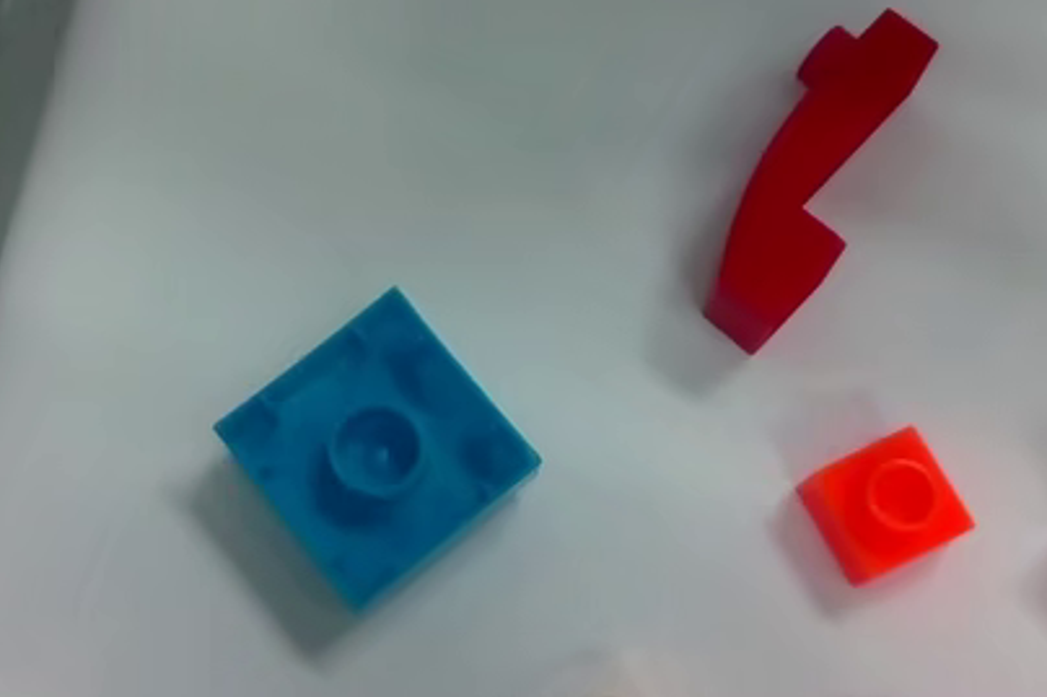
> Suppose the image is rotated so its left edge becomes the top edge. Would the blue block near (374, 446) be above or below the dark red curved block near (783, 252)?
Above
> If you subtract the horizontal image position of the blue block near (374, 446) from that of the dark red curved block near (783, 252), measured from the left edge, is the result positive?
Yes
